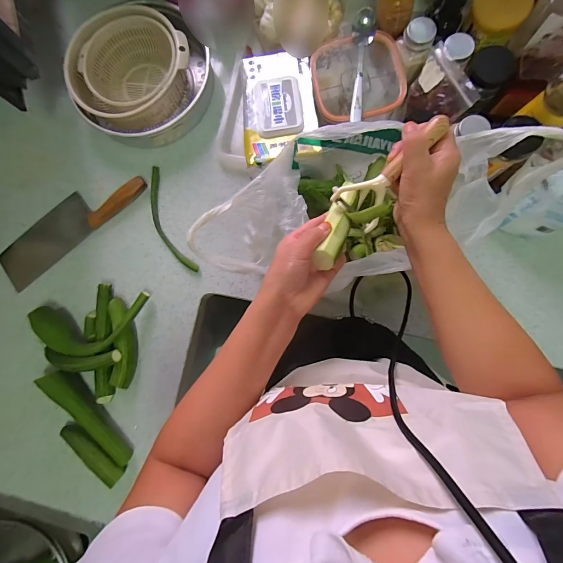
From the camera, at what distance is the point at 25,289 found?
610 mm

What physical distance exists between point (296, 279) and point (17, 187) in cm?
62.0

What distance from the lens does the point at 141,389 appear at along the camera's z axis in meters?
0.573

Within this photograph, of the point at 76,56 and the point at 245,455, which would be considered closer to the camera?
the point at 245,455

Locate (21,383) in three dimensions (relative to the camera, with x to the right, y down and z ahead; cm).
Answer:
(-46.7, 18.1, 58.6)

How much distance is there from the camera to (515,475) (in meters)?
0.210

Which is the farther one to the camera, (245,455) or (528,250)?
(528,250)

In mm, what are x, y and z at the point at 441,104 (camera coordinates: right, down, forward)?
(232, -259, 482)

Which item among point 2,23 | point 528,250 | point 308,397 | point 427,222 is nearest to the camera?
point 308,397

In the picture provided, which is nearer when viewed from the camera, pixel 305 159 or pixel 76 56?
pixel 305 159

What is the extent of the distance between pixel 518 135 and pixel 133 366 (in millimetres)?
614

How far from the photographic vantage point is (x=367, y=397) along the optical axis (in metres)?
0.317

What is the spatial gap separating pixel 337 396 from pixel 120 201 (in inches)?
20.43

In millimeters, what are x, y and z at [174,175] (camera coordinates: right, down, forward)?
(-202, -199, 608)

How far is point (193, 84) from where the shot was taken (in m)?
0.626

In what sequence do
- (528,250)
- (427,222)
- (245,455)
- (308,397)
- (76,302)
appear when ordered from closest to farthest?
(245,455), (308,397), (427,222), (528,250), (76,302)

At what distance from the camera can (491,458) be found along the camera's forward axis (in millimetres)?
222

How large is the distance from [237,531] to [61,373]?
1.580 ft

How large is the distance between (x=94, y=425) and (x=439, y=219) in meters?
0.602

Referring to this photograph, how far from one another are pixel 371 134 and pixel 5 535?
108.0cm

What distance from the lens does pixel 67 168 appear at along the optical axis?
625 mm

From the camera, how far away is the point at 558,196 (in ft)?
1.467

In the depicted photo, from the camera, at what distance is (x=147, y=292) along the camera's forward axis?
586mm
